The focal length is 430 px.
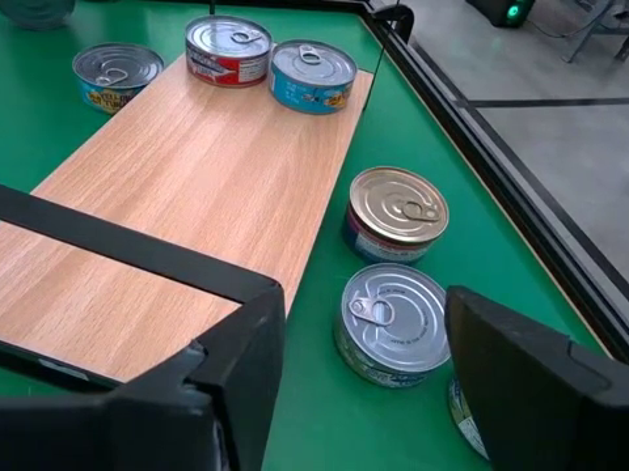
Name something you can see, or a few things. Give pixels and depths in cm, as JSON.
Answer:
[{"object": "board", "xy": [165, 209], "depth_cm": 30.5}, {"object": "silver-lidded tin", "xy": [393, 321], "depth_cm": 30.1}]

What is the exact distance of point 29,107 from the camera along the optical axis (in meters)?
0.420

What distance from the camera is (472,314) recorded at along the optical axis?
89 mm

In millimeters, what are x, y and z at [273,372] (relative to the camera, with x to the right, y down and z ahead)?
(-9, 29, 90)

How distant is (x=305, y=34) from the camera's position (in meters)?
0.636

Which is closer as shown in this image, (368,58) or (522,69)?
(368,58)

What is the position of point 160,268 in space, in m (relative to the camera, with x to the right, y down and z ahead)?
(-0.044, 0.010, 0.123)

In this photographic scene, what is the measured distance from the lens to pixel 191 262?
0.126 m

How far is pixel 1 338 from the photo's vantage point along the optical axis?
0.754 ft

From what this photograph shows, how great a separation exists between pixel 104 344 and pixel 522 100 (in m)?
2.825

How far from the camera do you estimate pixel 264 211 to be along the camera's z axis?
32.3 centimetres

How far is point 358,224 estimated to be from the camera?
1.147 feet

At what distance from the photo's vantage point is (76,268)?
0.263 metres

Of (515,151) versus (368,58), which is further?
(515,151)

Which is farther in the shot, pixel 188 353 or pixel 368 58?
pixel 368 58

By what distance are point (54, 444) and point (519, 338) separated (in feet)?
0.231

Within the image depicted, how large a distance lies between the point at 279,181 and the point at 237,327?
27.3 centimetres

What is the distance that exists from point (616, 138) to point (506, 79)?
2.401 feet
